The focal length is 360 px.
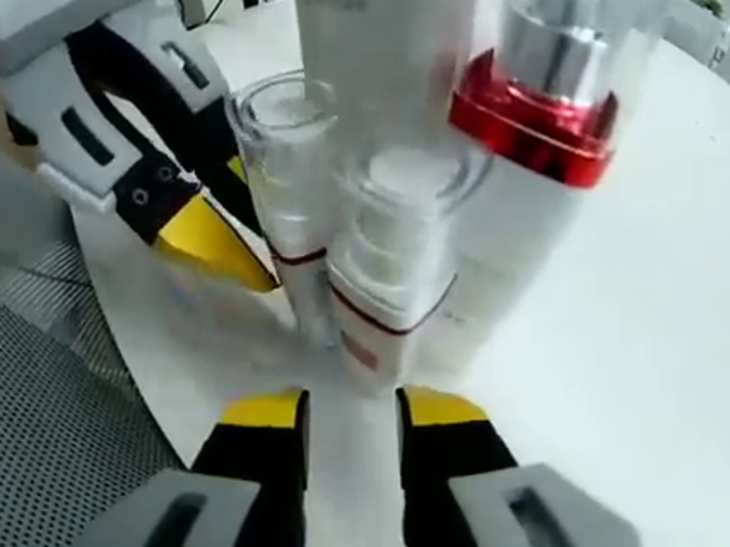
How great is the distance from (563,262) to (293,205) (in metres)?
0.171

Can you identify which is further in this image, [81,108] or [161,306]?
[161,306]

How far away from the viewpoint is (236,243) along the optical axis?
0.118 metres

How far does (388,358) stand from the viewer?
10.7cm

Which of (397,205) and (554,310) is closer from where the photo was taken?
(397,205)

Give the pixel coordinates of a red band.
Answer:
(537,127)

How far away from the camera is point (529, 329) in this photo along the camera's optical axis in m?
0.170

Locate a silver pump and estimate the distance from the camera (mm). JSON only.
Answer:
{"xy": [553, 60], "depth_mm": 51}

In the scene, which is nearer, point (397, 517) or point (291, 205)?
point (291, 205)

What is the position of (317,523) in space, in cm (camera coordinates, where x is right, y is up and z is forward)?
(-1.9, -10.6, 12.4)

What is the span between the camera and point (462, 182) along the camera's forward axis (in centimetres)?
6.2

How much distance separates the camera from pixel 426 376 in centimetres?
15.9

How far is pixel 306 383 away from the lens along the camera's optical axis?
15.8 cm

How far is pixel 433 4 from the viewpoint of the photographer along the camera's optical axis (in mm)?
58

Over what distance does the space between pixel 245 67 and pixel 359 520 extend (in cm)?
39.6

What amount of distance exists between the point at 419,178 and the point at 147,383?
168 mm

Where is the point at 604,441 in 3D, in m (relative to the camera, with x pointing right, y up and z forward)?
(0.117, -0.087, 0.135)

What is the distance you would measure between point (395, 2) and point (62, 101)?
108 mm

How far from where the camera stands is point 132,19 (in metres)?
0.089
